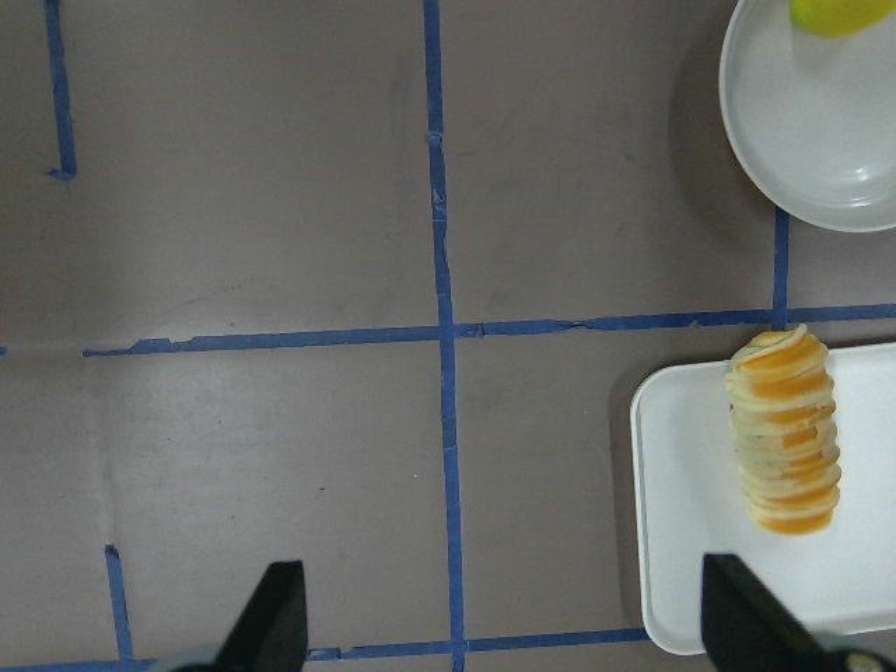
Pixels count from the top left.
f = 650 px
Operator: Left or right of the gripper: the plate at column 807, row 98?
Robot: Right
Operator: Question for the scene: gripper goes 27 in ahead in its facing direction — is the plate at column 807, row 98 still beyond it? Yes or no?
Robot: No
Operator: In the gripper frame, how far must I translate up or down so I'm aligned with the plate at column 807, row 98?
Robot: Up: 7.3 in
